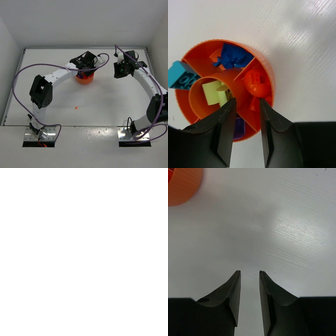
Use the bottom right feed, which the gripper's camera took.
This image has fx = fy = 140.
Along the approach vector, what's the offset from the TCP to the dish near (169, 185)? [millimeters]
116 mm.

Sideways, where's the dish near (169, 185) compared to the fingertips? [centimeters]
11.2 cm left.

